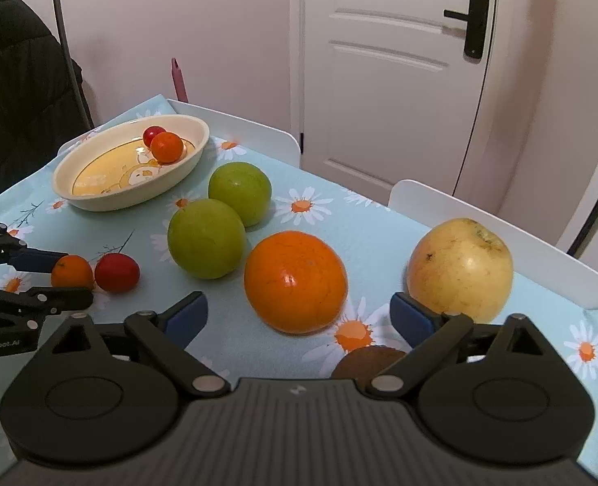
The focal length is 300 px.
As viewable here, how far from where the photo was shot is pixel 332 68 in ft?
3.63

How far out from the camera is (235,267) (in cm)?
20.4

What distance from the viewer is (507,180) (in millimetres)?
902

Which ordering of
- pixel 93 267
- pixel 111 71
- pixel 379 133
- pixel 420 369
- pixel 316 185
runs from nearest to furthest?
pixel 420 369
pixel 93 267
pixel 316 185
pixel 111 71
pixel 379 133

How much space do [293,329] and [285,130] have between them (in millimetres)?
1377

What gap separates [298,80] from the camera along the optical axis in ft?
4.06

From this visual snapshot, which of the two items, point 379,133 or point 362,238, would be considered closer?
point 362,238

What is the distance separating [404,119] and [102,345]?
1.19 metres

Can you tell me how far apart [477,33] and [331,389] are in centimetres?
107.1

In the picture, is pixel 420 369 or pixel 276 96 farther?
pixel 276 96

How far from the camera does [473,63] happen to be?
29.49 inches

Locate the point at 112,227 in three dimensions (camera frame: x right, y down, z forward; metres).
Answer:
(-0.179, -0.013, 0.254)

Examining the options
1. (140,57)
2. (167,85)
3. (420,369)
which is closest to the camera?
(420,369)

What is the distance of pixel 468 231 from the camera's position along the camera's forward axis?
0.16m

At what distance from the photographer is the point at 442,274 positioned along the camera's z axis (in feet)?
0.52

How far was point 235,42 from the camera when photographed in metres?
0.93

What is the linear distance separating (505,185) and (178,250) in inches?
44.64

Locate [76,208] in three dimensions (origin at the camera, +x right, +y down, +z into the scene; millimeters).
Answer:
(-250, -34, 275)

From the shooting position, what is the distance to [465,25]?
684 mm

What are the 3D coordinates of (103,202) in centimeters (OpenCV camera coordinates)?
(-18.1, -3.5, 23.8)

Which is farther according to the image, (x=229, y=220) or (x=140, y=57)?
(x=140, y=57)

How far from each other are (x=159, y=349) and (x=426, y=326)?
0.293 feet

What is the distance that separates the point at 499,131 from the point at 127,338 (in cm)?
112.6
